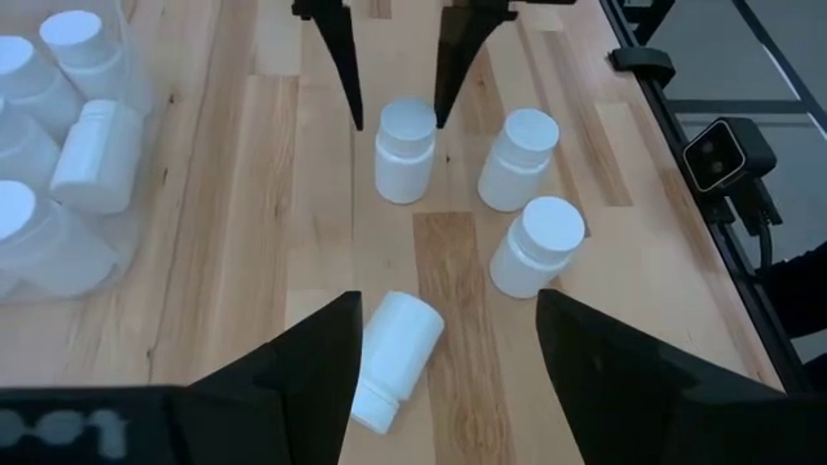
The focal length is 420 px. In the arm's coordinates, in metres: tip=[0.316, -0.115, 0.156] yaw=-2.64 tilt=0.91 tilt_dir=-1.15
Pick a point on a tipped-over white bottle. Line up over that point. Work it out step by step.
Tipped-over white bottle: pixel (406, 324)
Where the gripper would land: (405, 414)
Gap right in the image ~ -0.003 m
Gap up in the image ~ 0.040 m
Image right, in the arm's axes = (cos(yaw), sin(yaw)) = (cos(-2.64), sin(-2.64)) = (-0.877, -0.481)
Image up, in the arm's axes = (-sin(yaw), cos(yaw)) = (0.481, -0.877)
Move = gap right * image right + gap up * image up = -0.003 * (-0.877, -0.481) + 0.040 * (0.481, -0.877) = (0.022, -0.034) m
Target = tip + move = (0.316, -0.115) + (0.022, -0.034) = (0.338, -0.149) m
Distance to move = sqrt(0.022**2 + (-0.034)**2) = 0.040 m
Lined up before moving (within 0.02 m)? 0.040 >= 0.02, so no
